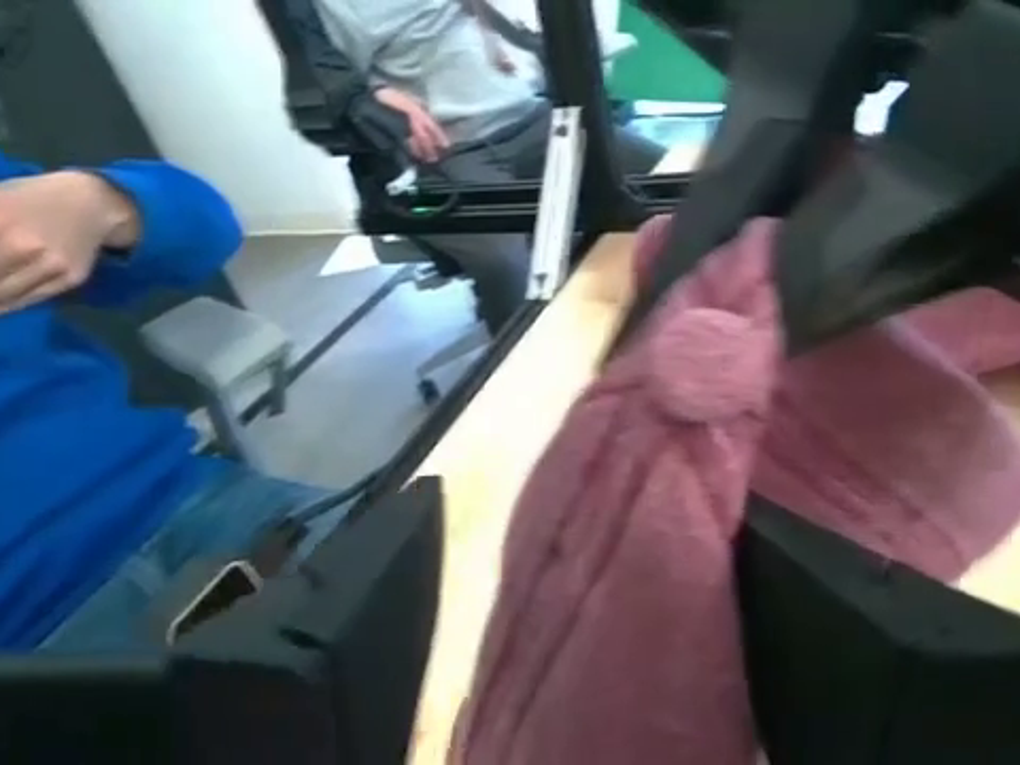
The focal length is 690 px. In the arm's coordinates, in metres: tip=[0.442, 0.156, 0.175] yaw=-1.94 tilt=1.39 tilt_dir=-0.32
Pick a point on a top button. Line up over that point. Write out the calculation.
Top button: pixel (693, 370)
Spot straight below the gripper: (580, 499)
Error right in the picture: about 0.019 m
Error up in the picture: about -0.003 m
Picture right, in the arm's axes = (cos(yaw), sin(yaw)) = (cos(-1.94), sin(-1.94)) = (-0.361, -0.933)
Picture up, in the arm's axes = (-sin(yaw), cos(yaw)) = (0.933, -0.361)
Move = error right * picture right + error up * picture up = 0.019 * (-0.361, -0.933) + (-0.003) * (0.933, -0.361) = (-0.010, -0.017) m
New position = tip + move = (0.442, 0.156) + (-0.010, -0.017) = (0.432, 0.139) m
Distance to move = sqrt((-0.010)^2 + (-0.017)^2) = 0.01972 m
Already lined up (within 0.02 m)? 0.01972 < 0.02, so yes
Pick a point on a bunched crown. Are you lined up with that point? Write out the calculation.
Bunched crown: pixel (608, 532)
Spot straight below the gripper: (580, 499)
Error right in the picture: about 0.004 m
Error up in the picture: about -0.017 m
Picture right, in the arm's axes = (cos(yaw), sin(yaw)) = (cos(-1.94), sin(-1.94)) = (-0.361, -0.933)
Picture up, in the arm's axes = (-sin(yaw), cos(yaw)) = (0.933, -0.361)
Move = error right * picture right + error up * picture up = 0.004 * (-0.361, -0.933) + (-0.017) * (0.933, -0.361) = (-0.017, 0.002) m
New position = tip + move = (0.442, 0.156) + (-0.017, 0.002) = (0.425, 0.158) m
Distance to move = sqrt((-0.017)^2 + 0.002^2) = 0.017 m
Lined up (within 0.02 m)? 0.017 < 0.02, so yes
